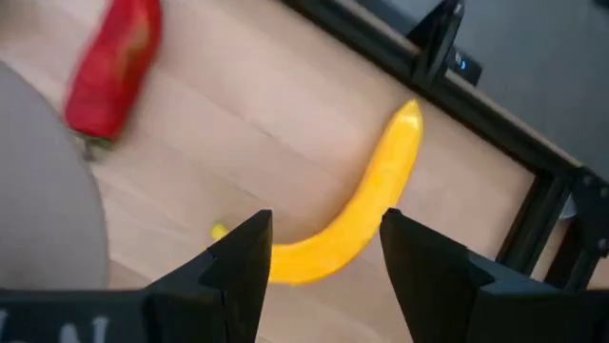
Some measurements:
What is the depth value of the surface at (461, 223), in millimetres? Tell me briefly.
That's 278 millimeters.
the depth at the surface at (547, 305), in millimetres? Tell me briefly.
45 millimeters, roughly.
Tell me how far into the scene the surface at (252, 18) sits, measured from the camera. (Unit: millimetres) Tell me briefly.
Looks like 257 millimeters.
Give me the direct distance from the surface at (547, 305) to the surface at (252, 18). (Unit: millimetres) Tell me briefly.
Straight line: 270 millimeters.
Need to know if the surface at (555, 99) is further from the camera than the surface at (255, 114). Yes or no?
Yes
